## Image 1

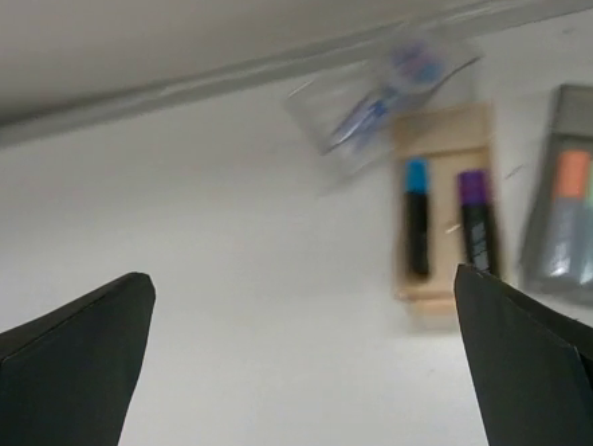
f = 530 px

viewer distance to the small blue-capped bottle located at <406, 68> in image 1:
0.449 m
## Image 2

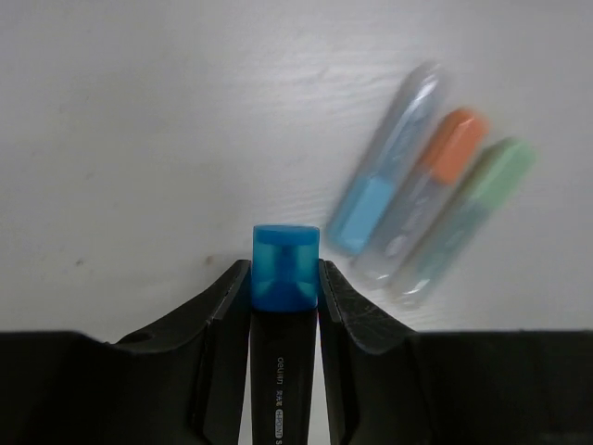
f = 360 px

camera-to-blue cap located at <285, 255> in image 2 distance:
0.127 m
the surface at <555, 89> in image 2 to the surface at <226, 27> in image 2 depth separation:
0.031 m
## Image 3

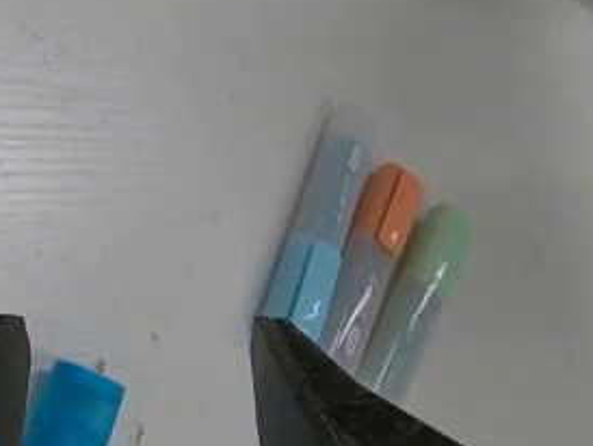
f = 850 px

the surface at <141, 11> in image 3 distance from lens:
0.319 m
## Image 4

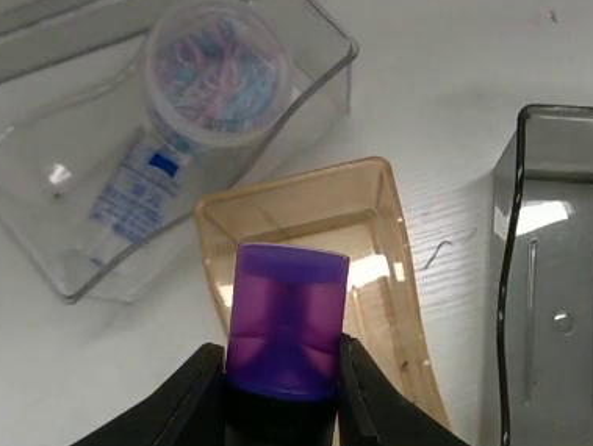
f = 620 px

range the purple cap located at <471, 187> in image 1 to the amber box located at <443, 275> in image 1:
0.079 m
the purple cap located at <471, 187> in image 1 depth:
0.442 m
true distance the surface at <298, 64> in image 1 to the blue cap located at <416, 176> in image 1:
0.215 m
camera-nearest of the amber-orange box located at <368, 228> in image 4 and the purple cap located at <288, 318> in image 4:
the purple cap
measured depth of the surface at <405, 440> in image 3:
0.090 m
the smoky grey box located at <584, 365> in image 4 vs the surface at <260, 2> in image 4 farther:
the surface at <260, 2> in image 4
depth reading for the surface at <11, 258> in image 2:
0.193 m
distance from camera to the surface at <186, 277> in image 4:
0.309 m
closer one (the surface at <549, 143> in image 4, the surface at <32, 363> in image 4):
the surface at <549, 143> in image 4
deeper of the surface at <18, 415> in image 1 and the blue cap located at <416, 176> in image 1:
the blue cap located at <416, 176> in image 1
